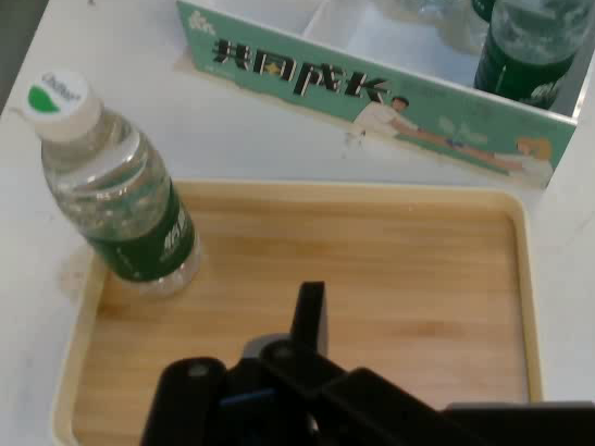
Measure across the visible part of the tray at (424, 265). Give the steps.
Physical size ≈ 30.6 cm
Edges: (77, 320), (529, 280)
Size in the image = √((529 - 77)² + (320 - 280)²) = 454 px
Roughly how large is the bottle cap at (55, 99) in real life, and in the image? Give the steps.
Physical size ≈ 3.2 cm
Edges: (39, 78), (83, 135)
Size in the image = √((83 - 39)² + (135 - 78)²) = 72 px
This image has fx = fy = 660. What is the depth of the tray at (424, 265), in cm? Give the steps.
Distance = focal length × physical size / size in the image = 660 × 30.6 / 454 = 44.5 cm
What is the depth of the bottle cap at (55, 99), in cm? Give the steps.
Distance = focal length × physical size / size in the image = 660 × 3.2 / 72 = 29.3 cm
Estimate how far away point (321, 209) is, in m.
0.489
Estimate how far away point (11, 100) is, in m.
0.554
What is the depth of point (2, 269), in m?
0.475
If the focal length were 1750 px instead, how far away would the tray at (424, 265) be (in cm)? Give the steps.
Distance = focal length × physical size / size in the image = 1750 × 30.6 / 454 = 118.0 cm
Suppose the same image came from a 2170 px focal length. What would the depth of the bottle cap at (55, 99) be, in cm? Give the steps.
Distance = focal length × physical size / size in the image = 2170 × 3.2 / 72 = 96.4 cm
